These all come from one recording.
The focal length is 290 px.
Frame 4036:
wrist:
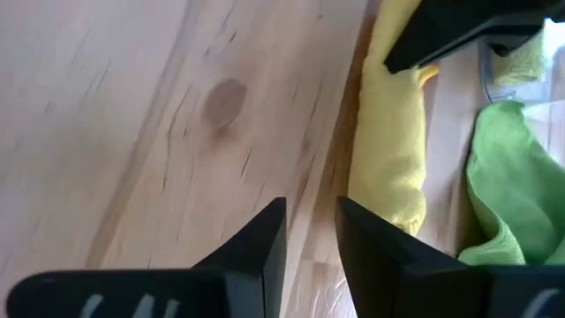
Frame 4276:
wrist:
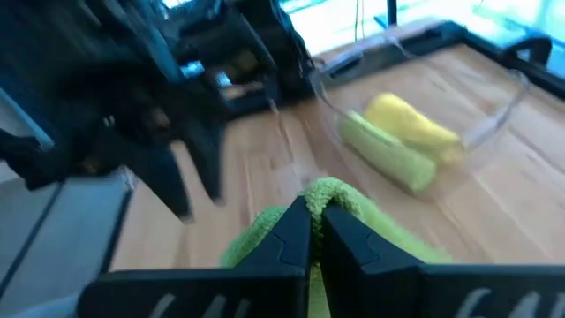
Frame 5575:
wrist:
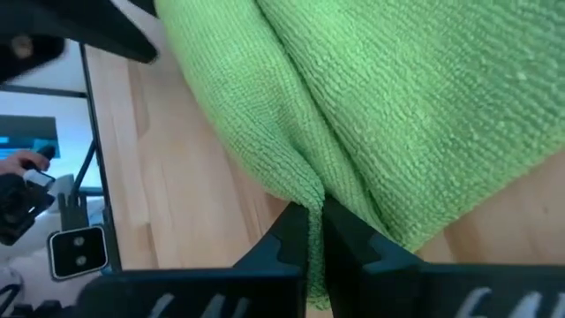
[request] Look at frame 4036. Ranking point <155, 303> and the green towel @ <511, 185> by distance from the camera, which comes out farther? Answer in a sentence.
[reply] Measured from the camera, the farther of point <155, 303> and the green towel @ <511, 185> is the green towel @ <511, 185>.
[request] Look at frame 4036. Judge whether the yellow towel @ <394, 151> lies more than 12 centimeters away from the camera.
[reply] Yes
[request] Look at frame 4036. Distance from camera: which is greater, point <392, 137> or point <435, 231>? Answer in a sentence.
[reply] In terms of distance to the camera, between point <392, 137> and point <435, 231> the larger belongs to point <435, 231>.
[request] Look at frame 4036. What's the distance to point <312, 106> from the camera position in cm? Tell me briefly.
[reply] The range from the camera to point <312, 106> is 16.4 centimeters.
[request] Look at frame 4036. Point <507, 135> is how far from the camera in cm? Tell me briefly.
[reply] Point <507, 135> sits 27.8 centimeters from the camera.
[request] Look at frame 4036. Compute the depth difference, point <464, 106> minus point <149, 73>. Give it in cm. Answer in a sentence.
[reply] The front-to-back separation from point <149, 73> back to point <464, 106> is 12.8 centimeters.
